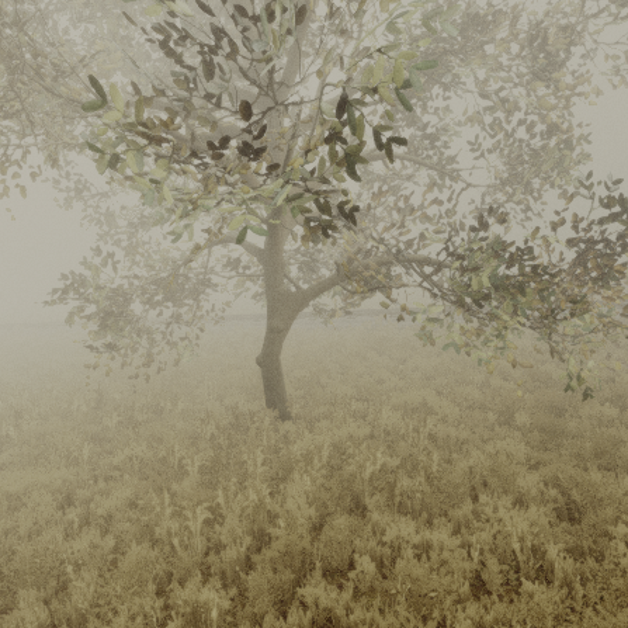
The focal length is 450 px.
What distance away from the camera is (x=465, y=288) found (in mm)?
6687

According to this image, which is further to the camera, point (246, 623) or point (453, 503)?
point (453, 503)

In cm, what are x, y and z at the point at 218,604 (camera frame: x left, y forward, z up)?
(93, 423, -282)

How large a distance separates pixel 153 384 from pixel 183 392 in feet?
3.47

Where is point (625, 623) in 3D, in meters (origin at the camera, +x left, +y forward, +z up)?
(-2.34, 3.37, -2.34)

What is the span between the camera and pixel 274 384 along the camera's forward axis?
29.5 ft

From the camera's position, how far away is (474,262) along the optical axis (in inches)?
263

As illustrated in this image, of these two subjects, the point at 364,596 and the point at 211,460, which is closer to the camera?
the point at 364,596

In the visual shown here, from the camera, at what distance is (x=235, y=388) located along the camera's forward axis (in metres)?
11.8

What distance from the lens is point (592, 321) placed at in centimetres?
697

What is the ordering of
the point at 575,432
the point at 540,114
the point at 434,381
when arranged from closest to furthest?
the point at 575,432 < the point at 540,114 < the point at 434,381

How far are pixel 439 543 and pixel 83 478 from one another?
5.62m

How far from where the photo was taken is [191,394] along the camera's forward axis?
37.0ft

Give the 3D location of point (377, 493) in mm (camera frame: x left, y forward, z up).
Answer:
(-819, 5819, -2366)

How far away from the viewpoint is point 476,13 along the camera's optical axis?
8.07 m

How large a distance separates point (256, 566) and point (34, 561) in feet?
7.94

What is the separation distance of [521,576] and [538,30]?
27.7 feet

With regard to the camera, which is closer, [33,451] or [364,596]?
[364,596]

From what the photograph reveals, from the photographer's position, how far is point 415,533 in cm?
503

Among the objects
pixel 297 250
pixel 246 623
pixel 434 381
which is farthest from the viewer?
pixel 297 250

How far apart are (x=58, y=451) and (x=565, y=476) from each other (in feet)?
26.3

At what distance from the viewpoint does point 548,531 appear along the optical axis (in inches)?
196

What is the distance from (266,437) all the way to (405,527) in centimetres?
312
